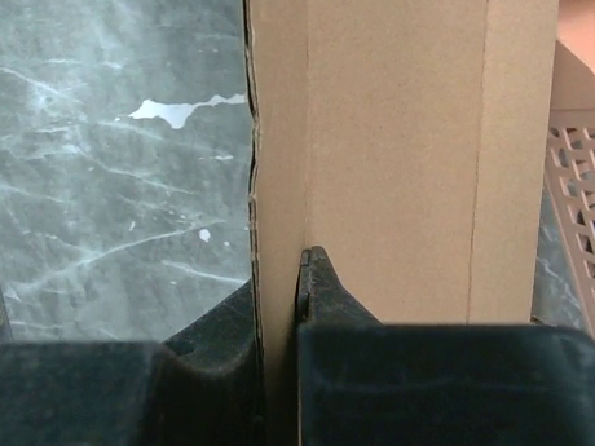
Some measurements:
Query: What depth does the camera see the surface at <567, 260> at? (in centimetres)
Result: 35.9
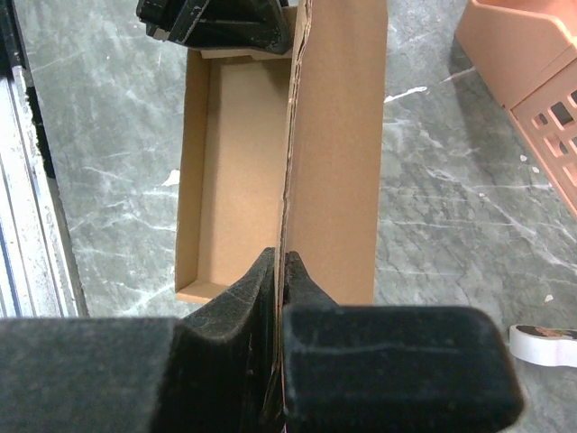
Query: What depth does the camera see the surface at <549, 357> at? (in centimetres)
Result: 20.2
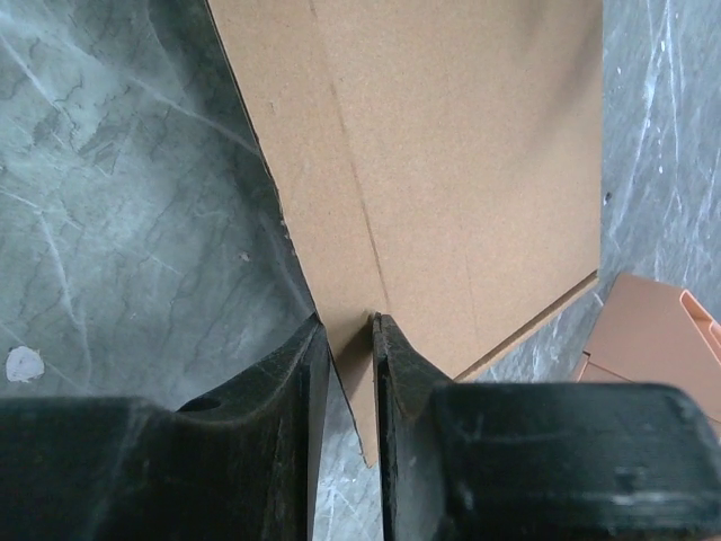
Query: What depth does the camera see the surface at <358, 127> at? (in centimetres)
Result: 13.1
